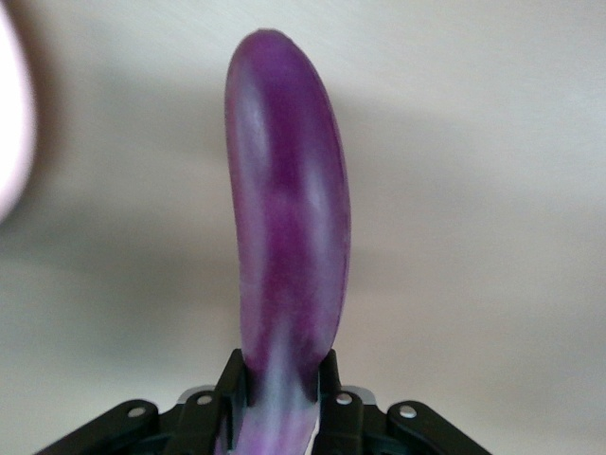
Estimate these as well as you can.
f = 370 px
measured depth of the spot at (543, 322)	0.286 m
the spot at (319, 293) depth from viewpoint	0.121 m
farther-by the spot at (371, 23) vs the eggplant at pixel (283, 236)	0.077 m
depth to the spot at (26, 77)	0.162 m
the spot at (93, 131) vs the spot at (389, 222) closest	the spot at (93, 131)
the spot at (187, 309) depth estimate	0.249 m
